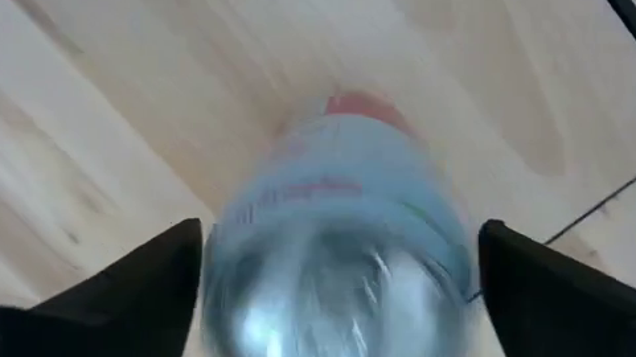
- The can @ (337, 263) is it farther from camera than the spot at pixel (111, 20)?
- nope
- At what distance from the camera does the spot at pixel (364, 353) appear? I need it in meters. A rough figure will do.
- 0.10 m
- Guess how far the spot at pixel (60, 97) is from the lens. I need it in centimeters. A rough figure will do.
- 25 cm
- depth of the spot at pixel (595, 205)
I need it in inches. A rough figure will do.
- 9 in
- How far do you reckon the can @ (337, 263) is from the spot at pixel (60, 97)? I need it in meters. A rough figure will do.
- 0.23 m
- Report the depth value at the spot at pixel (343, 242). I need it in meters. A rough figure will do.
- 0.10 m
